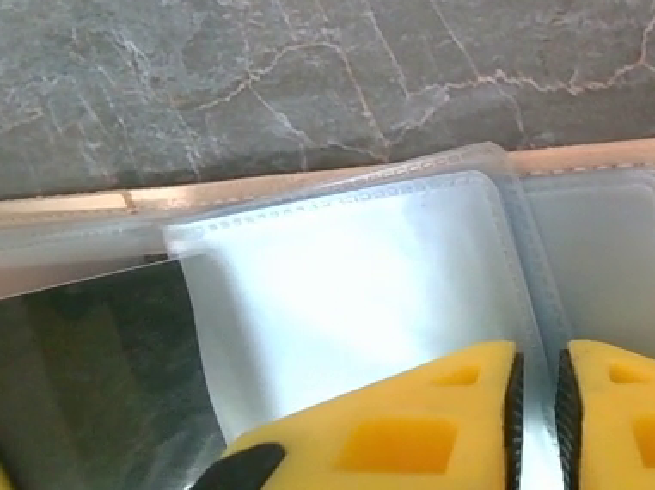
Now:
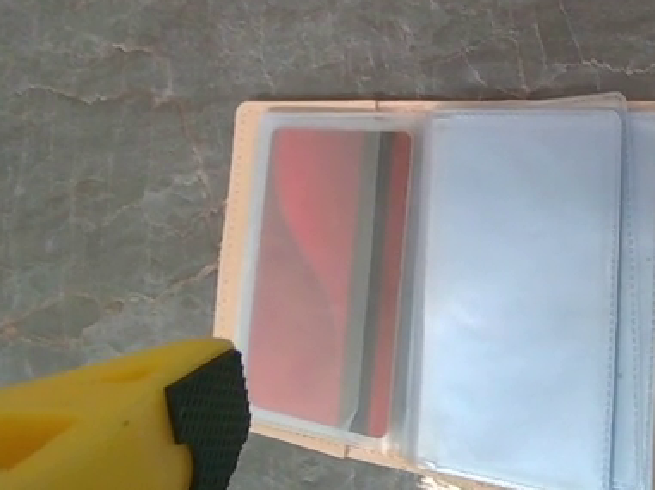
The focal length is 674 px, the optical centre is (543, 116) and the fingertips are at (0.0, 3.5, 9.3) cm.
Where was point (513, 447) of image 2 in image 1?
out of view
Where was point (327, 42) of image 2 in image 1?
[2, 85]
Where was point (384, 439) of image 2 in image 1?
out of view
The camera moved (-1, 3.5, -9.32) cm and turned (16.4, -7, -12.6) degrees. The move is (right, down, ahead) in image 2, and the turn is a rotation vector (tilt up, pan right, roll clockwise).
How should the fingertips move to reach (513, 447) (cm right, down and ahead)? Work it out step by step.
In image 1: out of view, so can't triangulate
Depth by eye ≈ 17.0 cm
Right of the camera = (x - centre x) * depth / focal length = (513 - 543) * 17.0 / 674 = -0.8 cm
Down from the camera = (y - centre y) * depth / focal length = (447 - 116) * 17.0 / 674 = 8.3 cm
Offset = (right, down, depth) - fingertips = (-0.8, 8.3, 17.0) - (0.0, 3.5, 9.3) = (-0.8, 4.8, 7.7) cm
Between the fingers? no
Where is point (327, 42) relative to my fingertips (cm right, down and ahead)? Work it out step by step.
In image 1: (2, 85)
Lens distortion: small
Corrected for the turn = (2, 85) rotated by (-16.4, 7, 12.6) degrees = (121, 173)
Shift in x = 121 - 327 = -206 px
Pixels from centre = 121 - 543 = -422 px
Depth = (focal length * move right - pixels from centre * move ahead) / shift = (674 * (-1) - (-422) * (-9.32)) / (-206) = (-674 - 3933.04) / (-206) = -4607.04 / (-206) = 22.4 cm
Right of the camera = (x - centre x) * depth / focal length = (327 - 543) * 22.4 / 674 = -7.2 cm
Down from the camera = (y - centre y) * depth / focal length = (42 - 116) * 22.4 / 674 = -2.5 cm
Offset = (right, down, depth) - fingertips = (-7.2, -2.5, 22.4) - (0.0, 3.5, 9.3) = (-7.2, -6.0, 13.1) cm
Between the fingers? no
